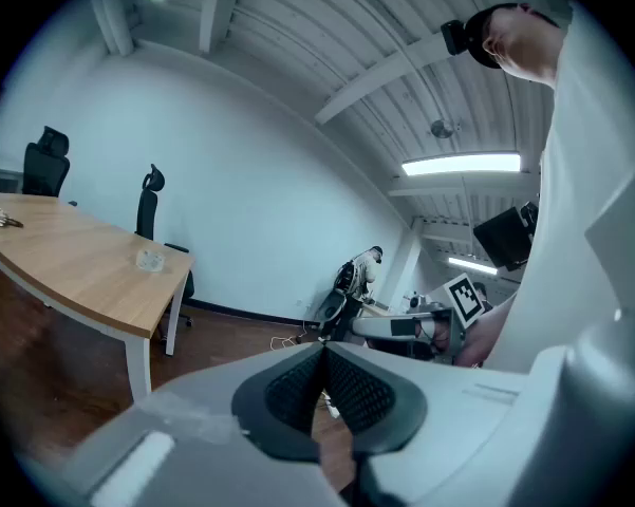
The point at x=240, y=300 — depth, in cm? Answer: The camera is 185.9 cm from the point at x=240, y=300.
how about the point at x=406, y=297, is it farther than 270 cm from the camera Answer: yes
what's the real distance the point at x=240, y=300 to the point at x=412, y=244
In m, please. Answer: Close to 3.588 m.
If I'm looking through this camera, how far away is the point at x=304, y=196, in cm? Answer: Around 205.1 cm.
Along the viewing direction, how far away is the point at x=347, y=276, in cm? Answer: The depth is 208.0 cm.
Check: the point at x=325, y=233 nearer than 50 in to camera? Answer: no
